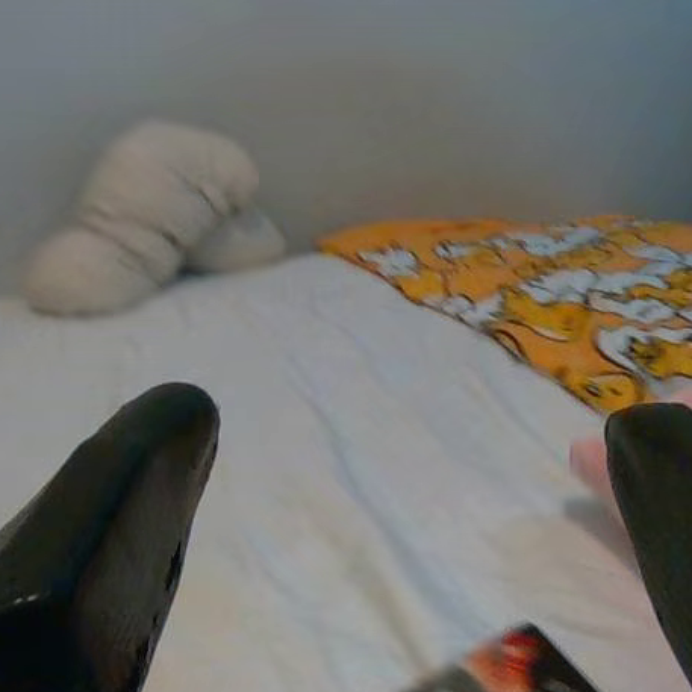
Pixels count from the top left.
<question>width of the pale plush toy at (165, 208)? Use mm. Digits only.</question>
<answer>231</answer>
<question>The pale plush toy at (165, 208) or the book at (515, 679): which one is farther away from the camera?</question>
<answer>pale plush toy</answer>
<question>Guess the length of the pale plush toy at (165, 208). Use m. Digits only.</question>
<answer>0.366</answer>
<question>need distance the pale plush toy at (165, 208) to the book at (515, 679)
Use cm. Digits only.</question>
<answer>85.8</answer>
